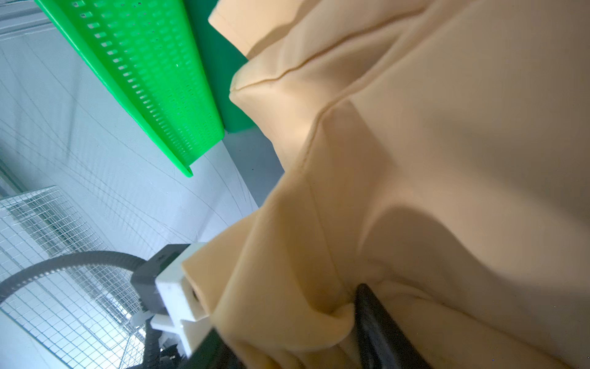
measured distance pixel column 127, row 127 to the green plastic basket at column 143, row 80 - 357 mm
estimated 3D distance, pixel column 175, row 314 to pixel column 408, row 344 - 115 mm
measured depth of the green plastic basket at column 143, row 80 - 207 mm
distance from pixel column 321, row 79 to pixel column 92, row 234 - 638 mm
